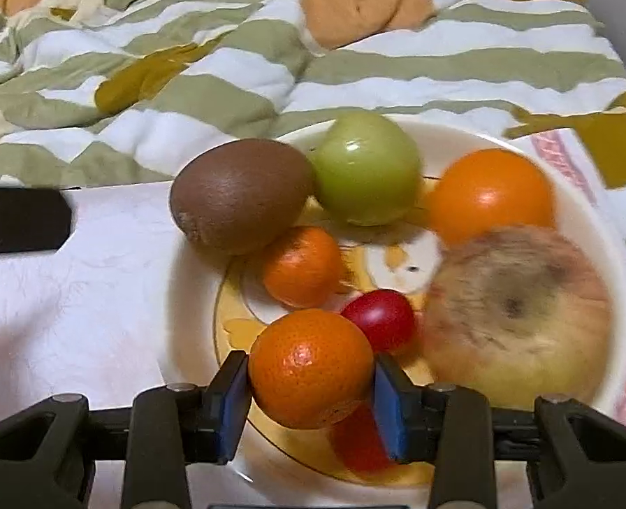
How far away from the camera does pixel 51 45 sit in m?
0.769

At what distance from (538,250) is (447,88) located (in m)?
0.518

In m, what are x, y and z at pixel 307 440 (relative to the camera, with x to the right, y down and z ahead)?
(-0.002, 0.070, 0.189)

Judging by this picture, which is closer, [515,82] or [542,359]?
[542,359]

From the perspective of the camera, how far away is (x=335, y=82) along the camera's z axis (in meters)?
0.679

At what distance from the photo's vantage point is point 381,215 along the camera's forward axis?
23.6cm

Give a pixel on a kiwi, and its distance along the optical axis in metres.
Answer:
[241, 196], 0.202 metres

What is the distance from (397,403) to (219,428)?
0.122 ft

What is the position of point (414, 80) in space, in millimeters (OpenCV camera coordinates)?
(135, -230, 656)

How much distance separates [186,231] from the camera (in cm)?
21.2

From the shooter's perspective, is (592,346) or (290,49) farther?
(290,49)

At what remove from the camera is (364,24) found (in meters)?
0.728

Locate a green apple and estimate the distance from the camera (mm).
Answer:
(365, 167), 227 mm

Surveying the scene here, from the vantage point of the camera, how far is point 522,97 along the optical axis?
1.970 feet

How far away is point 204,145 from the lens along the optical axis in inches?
22.34

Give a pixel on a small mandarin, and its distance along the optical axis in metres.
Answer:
(303, 266), 0.216 metres

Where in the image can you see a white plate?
(620, 324)

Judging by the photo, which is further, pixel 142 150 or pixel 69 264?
pixel 142 150

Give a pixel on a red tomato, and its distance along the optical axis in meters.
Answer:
(381,320), 0.199 meters

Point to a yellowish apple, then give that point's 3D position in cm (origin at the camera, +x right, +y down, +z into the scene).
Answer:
(517, 320), at (6.5, 2.1, 15.7)

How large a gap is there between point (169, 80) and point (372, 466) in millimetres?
597

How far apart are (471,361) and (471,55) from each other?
24.39 inches

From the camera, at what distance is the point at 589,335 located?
0.490 ft
